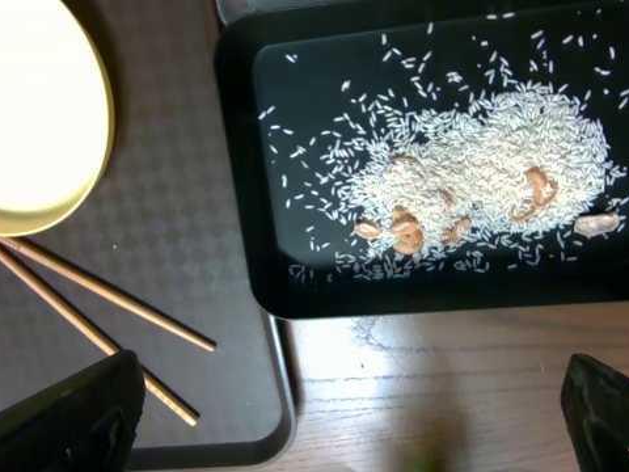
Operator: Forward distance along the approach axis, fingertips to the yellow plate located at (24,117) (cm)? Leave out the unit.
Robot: 23.6
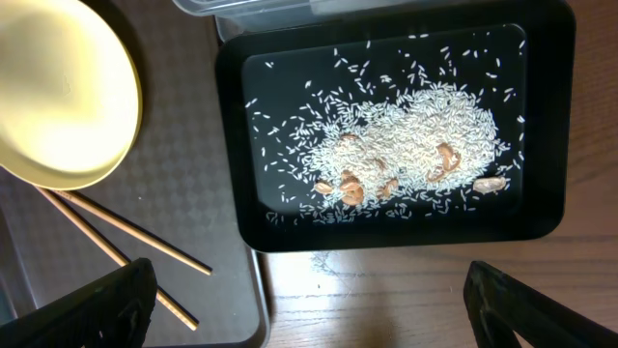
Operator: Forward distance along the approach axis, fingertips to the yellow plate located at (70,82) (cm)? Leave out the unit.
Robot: 24.4
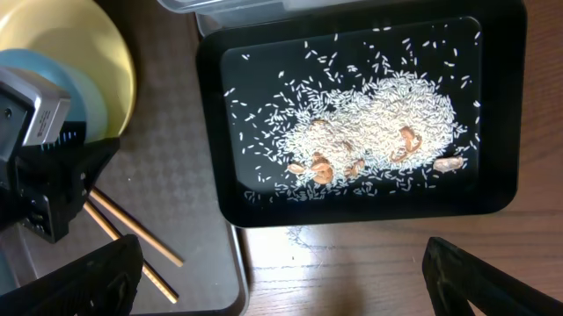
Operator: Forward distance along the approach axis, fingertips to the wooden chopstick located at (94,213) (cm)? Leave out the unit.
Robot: 20.9
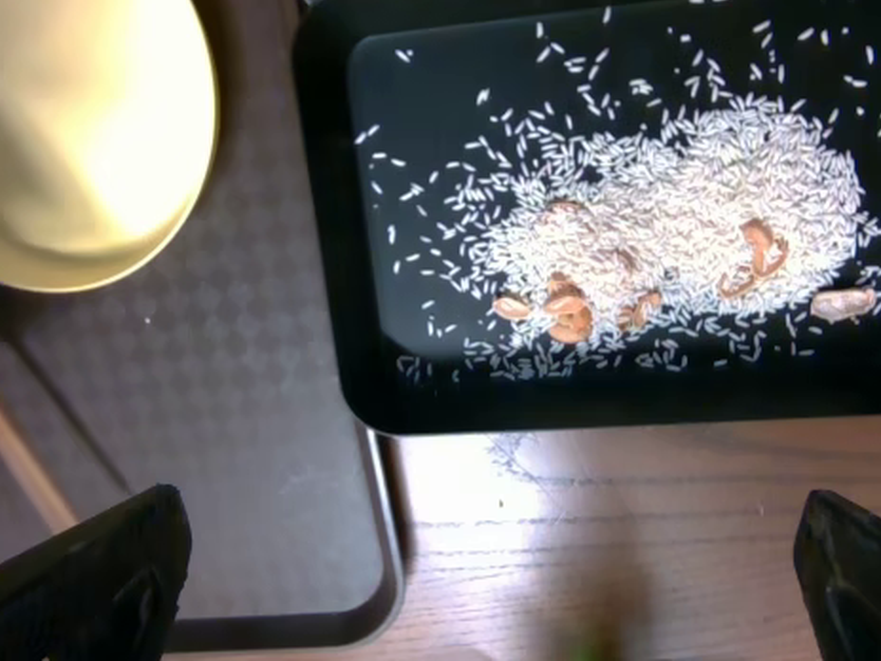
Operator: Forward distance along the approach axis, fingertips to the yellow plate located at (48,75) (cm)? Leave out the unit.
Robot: 23.8
